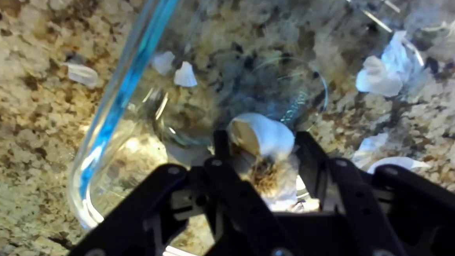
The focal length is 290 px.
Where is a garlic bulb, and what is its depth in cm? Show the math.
Pixel: (261, 135)
Edge pixels: (230, 123), (292, 149)
Size in the image = sqrt((292 - 230)^2 + (149 - 123)^2) = 67 px
Real size: about 3.5 cm
Depth = focal length * real size / size in the image = 290 * 3.5 / 67 = 15.1 cm
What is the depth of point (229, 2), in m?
0.14
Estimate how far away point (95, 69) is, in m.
0.16
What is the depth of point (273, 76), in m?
0.16
